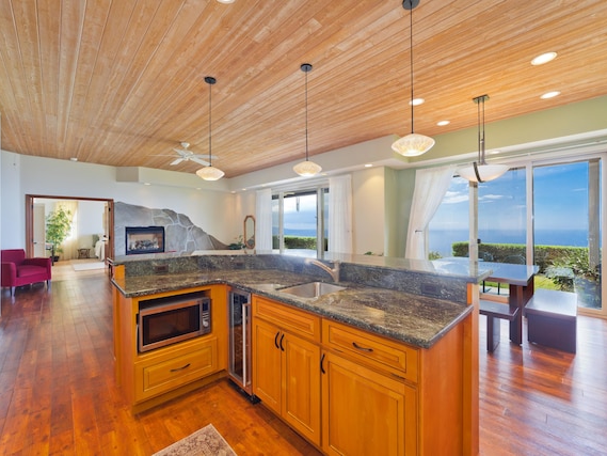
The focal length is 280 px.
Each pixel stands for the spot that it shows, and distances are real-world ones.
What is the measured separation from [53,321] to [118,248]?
343 cm

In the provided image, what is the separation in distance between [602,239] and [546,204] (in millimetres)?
769

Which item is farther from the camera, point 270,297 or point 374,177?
point 374,177

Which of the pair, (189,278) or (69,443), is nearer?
(69,443)

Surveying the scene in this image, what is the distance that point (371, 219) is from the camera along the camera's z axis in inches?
202

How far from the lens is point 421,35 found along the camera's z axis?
2080mm

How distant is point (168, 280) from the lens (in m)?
2.38

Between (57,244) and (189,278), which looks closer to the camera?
(189,278)

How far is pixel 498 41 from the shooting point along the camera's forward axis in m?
2.12

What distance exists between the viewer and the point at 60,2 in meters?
1.87

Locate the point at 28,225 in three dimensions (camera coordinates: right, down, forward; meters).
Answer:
(-5.93, -0.05, 6.23)

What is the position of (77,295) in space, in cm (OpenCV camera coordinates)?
(-428, 128, 544)

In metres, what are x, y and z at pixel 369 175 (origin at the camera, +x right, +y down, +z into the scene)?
(1.25, -0.98, 5.17)

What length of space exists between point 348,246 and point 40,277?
622 cm

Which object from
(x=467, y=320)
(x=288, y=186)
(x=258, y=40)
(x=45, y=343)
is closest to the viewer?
(x=467, y=320)

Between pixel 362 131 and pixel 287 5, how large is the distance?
270cm

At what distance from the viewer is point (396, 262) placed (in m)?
2.23

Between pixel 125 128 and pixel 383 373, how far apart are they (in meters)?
4.82

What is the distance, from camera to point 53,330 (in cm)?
361

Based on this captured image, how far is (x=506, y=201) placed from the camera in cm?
431

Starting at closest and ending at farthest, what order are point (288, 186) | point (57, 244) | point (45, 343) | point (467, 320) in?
1. point (467, 320)
2. point (45, 343)
3. point (288, 186)
4. point (57, 244)

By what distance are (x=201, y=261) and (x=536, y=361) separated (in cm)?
345

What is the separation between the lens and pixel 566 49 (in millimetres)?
2214
